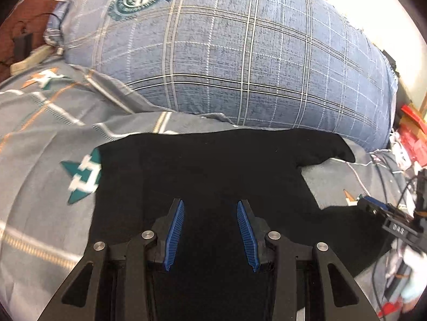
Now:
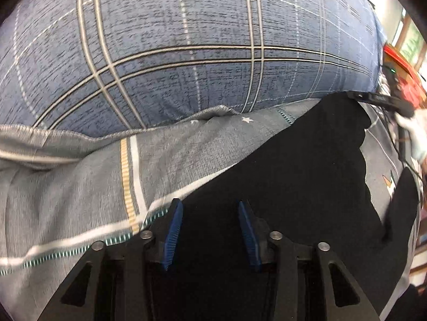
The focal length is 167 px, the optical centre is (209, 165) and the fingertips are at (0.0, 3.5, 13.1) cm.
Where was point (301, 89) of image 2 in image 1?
[284, 119]
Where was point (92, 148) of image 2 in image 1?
[148, 110]
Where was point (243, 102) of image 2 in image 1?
[236, 116]
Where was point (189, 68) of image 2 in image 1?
[205, 86]
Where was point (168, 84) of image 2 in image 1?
[194, 91]
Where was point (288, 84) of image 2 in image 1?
[271, 112]
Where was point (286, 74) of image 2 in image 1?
[267, 103]
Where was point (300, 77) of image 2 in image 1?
[282, 108]
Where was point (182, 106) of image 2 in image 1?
[199, 106]
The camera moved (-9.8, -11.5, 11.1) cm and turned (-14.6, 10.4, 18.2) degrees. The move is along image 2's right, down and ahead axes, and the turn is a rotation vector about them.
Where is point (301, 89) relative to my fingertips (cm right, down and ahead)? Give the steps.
In image 1: (284, 119)
Lens distortion: too large to triangulate
Depth ~ 22.8 cm
Right of the camera ~ 15.3 cm
Down from the camera ~ -12.7 cm
From the fingertips = (right, down, depth) - fingertips = (15.3, -12.7, 22.8) - (0.0, 3.5, 13.1) = (15.3, -16.2, 9.7) cm
Between the fingers? no
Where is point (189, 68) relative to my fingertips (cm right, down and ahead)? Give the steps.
In image 1: (205, 86)
Lens distortion: too large to triangulate
Depth ~ 13.6 cm
Right of the camera ~ -1.9 cm
Down from the camera ~ -9.0 cm
From the fingertips = (right, down, depth) - fingertips = (-1.9, -9.0, 13.6) - (0.0, 3.5, 13.1) = (-1.9, -12.5, 0.5) cm
Between the fingers? no
